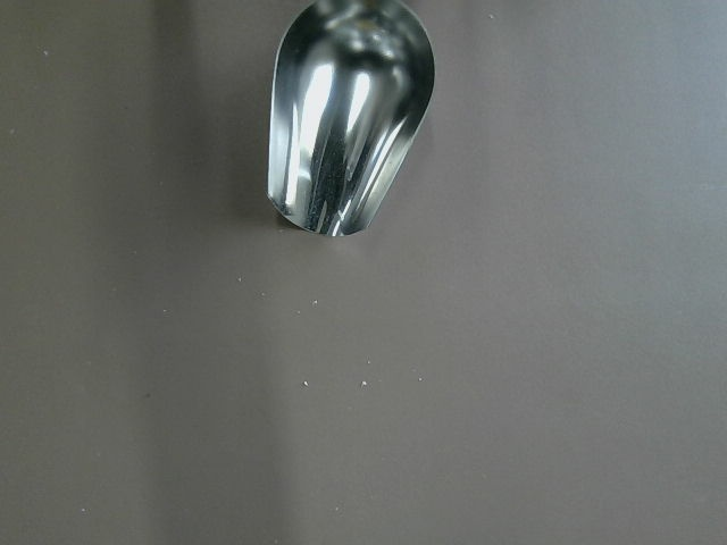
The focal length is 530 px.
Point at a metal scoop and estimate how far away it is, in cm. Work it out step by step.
Pixel: (354, 68)
Opposite edges: (271, 111), (421, 122)
Apparent size = √((421 − 271)² + (122 − 111)²) = 150 px
True size ≈ 9.2 cm
Depth = focal length × true size ÷ apparent size = 530 × 9.2 ÷ 150 = 32.5 cm
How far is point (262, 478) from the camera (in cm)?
35.5
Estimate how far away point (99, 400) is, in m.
0.352
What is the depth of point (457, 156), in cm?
35.6
